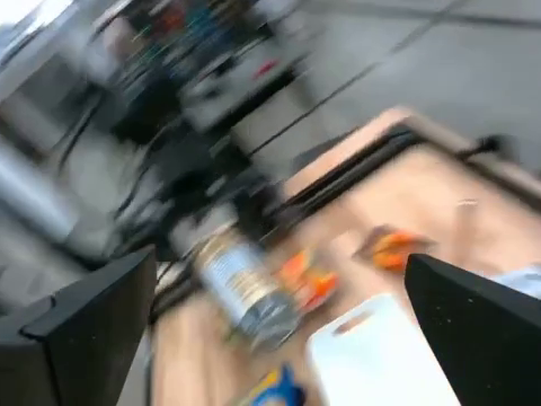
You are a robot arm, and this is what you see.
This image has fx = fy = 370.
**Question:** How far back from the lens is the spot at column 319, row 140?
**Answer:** About 108 inches

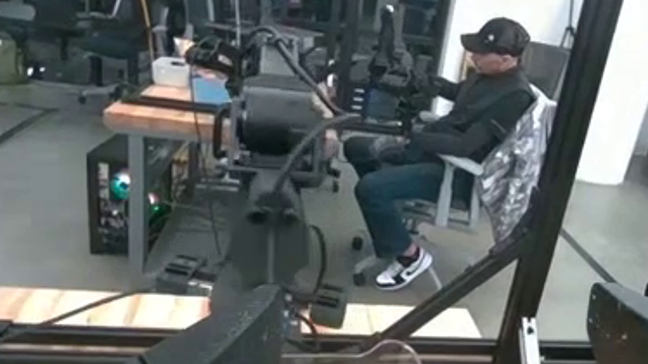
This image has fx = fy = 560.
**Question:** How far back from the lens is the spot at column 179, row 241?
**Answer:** About 98 inches

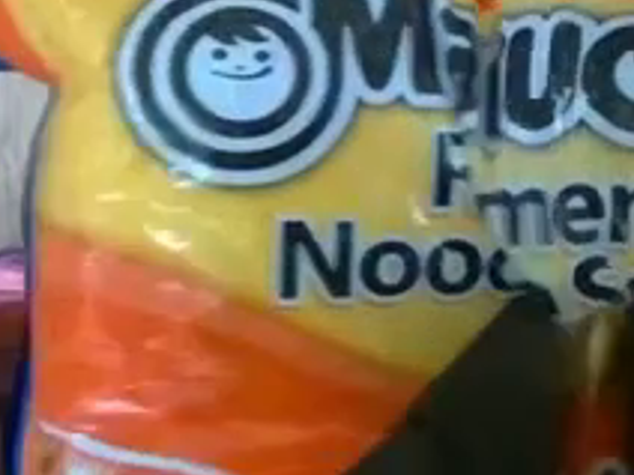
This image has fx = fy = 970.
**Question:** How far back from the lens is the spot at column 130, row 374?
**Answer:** About 5 inches

